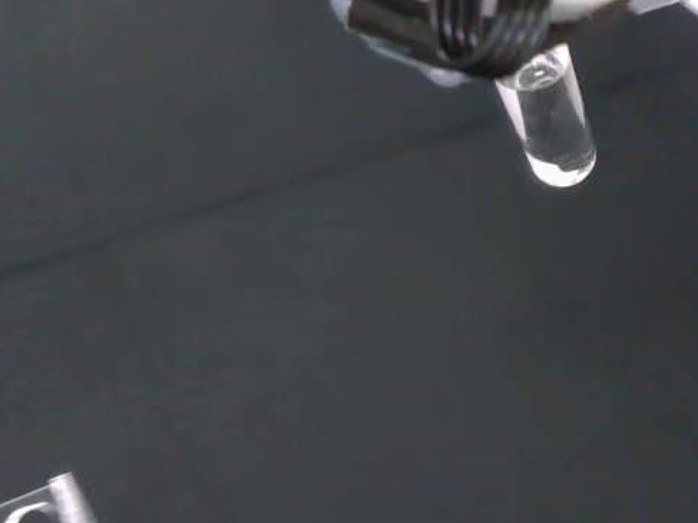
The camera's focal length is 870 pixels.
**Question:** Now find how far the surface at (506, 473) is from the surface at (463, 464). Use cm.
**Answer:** 2.0 centimeters.

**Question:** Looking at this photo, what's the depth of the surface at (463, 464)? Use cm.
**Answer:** 42.7 centimeters.

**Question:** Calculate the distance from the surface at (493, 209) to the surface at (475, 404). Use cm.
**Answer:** 14.5 centimeters.

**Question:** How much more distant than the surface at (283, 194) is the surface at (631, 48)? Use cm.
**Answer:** 10.8 centimeters.

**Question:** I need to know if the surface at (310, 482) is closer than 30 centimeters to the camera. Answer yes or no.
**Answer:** No.

